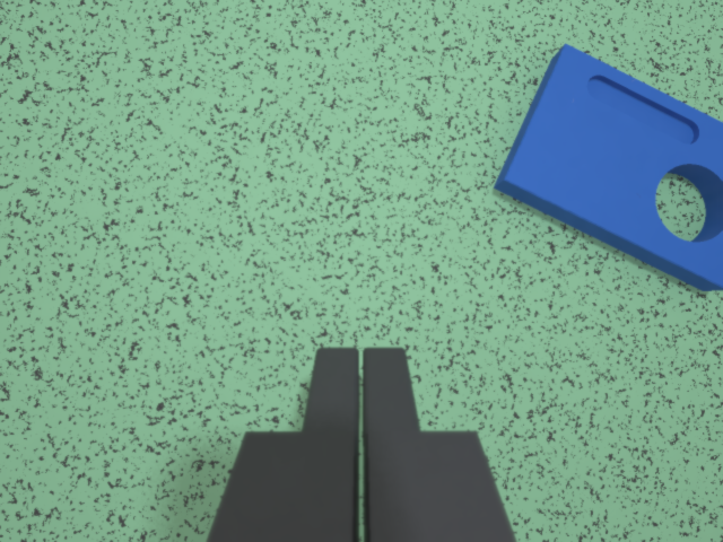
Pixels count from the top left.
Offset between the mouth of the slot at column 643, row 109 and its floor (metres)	0.003 metres
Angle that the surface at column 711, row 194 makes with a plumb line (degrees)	0°
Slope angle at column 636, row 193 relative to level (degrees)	0°
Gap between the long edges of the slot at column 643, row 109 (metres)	0.012 metres
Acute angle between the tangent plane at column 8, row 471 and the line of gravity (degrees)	90°
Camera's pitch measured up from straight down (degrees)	6°
